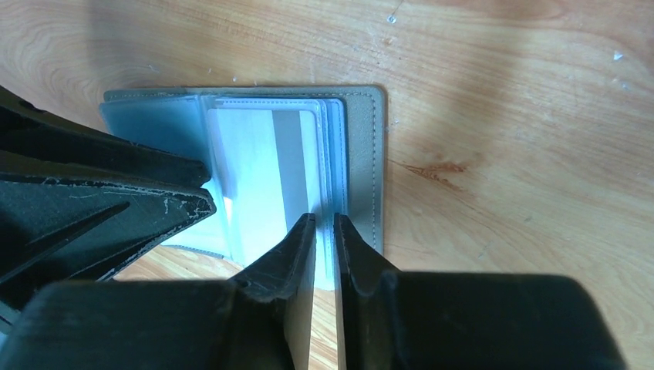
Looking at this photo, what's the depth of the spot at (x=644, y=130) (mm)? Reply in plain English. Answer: The camera is 101 mm from the spot at (x=644, y=130).
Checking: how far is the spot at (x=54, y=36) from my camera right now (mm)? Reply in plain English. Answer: Maybe 194 mm.
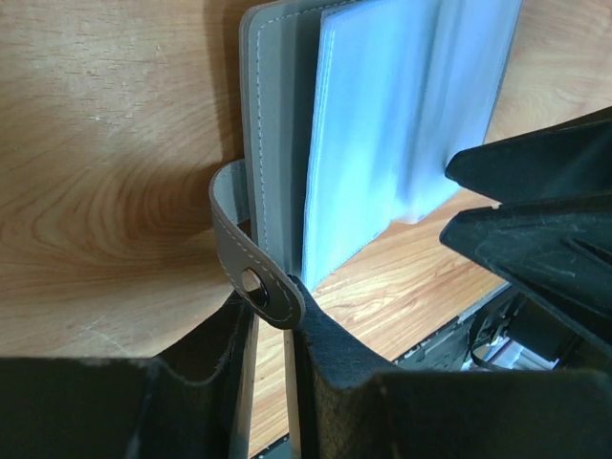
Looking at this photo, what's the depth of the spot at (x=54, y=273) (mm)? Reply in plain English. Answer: The camera is 99 mm from the spot at (x=54, y=273).
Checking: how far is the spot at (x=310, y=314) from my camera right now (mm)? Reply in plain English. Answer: Maybe 104 mm.
